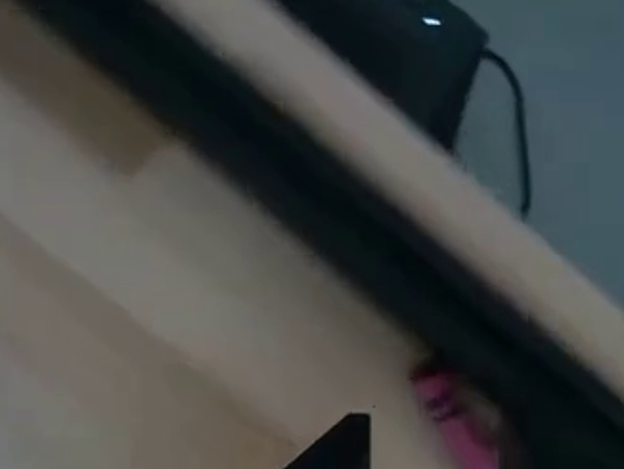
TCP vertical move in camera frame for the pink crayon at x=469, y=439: down
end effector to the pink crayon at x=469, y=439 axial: 4 cm
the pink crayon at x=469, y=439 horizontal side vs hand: right
